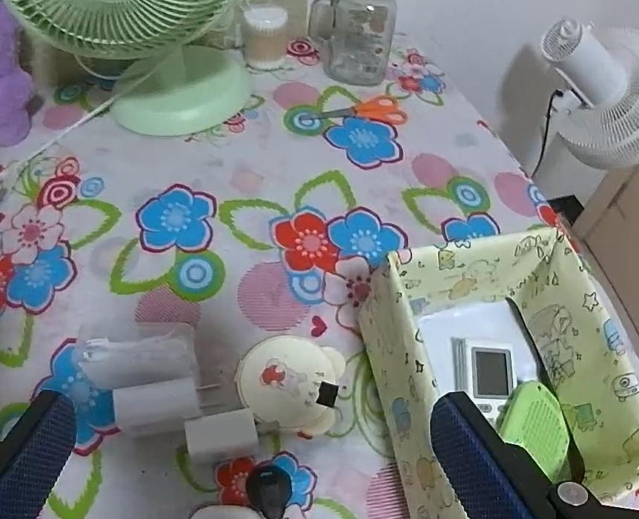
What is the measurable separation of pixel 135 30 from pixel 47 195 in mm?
203

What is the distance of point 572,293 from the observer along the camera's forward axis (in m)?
0.304

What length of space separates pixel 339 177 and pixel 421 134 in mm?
130

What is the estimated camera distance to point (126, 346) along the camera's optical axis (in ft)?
0.953

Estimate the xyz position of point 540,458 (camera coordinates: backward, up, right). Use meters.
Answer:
(-0.284, -0.142, 0.167)

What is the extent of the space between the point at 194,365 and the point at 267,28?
41.8 centimetres

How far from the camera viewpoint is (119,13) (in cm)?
30.8

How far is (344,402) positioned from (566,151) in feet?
3.849

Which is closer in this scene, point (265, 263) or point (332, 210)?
point (265, 263)

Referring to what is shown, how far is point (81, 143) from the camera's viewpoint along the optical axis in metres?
0.461

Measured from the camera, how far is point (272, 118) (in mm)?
502

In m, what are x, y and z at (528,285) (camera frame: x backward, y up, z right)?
(-0.353, -0.021, 0.175)

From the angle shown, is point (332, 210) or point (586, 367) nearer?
point (586, 367)

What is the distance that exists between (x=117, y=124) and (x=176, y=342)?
31.9 centimetres

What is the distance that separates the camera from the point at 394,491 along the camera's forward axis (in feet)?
0.968

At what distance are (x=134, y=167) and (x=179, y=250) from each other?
0.412ft

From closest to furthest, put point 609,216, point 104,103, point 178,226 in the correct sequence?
point 178,226 → point 104,103 → point 609,216

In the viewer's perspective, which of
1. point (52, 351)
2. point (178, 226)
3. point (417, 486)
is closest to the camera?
point (417, 486)

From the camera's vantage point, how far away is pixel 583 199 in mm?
1426

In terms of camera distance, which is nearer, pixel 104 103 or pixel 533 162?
pixel 104 103

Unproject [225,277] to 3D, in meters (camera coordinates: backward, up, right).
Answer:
(-0.379, -0.015, -0.079)

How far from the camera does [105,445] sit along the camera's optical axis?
28.7 centimetres

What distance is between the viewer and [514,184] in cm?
48.5
